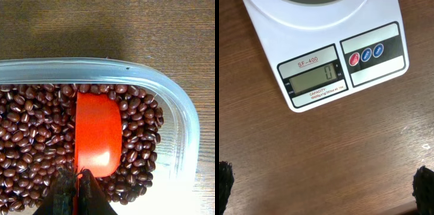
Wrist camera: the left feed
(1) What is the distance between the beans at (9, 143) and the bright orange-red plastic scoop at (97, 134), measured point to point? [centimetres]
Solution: The distance separating the beans at (9, 143) and the bright orange-red plastic scoop at (97, 134) is roughly 5.9 cm.
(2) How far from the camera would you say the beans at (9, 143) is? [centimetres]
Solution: From the viewpoint of this photo, the beans at (9, 143) is 11.8 cm away.
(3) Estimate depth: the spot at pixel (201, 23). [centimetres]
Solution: The spot at pixel (201, 23) appears at a camera distance of 17.2 cm.
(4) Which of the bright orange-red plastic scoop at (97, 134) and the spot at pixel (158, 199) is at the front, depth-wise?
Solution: Looking at the bright orange-red plastic scoop at (97, 134) and the spot at pixel (158, 199), what sits nearer the lens is the bright orange-red plastic scoop at (97, 134).
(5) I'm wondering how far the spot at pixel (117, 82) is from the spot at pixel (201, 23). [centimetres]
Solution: Between the spot at pixel (201, 23) and the spot at pixel (117, 82), the distance is 11.2 cm.
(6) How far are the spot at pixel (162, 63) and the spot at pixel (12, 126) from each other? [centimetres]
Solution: As the crow flies, the spot at pixel (162, 63) to the spot at pixel (12, 126) is 13.2 cm.
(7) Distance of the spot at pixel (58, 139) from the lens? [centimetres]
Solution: In this image, the depth of the spot at pixel (58, 139) is roughly 12.3 cm.
